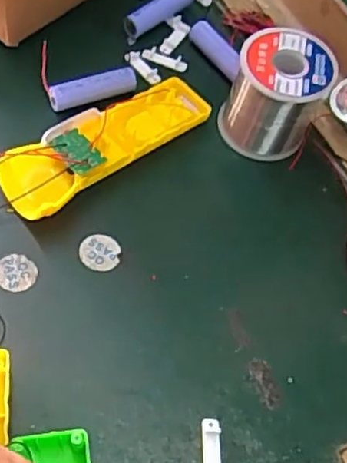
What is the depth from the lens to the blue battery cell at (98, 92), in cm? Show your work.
Edges: (49, 100), (136, 77)
Physical size across the line of sight ≈ 6.7 cm
Size in pixels = √((136 - 49)² + (100 - 77)²) = 90 px
Focal length ≈ 610 px
Distance from the camera = focal length · physical size / size in pixels = 610 · 6.7 / 90 = 45.4 cm
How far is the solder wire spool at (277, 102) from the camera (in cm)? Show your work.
Edges: (309, 32), (241, 155)
Physical size across the line of sight ≈ 10.1 cm
Size in pixels = √((309 - 241)² + (155 - 32)²) = 141 px
Distance from the camera = focal length · physical size / size in pixels = 610 · 10.1 / 141 = 43.7 cm
